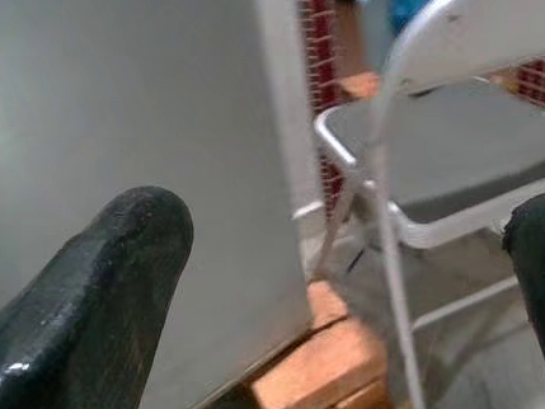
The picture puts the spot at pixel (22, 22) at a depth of 0.41 meters.
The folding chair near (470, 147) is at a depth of 0.81 meters.
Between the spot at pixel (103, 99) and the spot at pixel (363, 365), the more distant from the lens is the spot at pixel (363, 365).
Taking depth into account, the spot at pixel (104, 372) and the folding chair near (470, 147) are 0.82 meters apart.
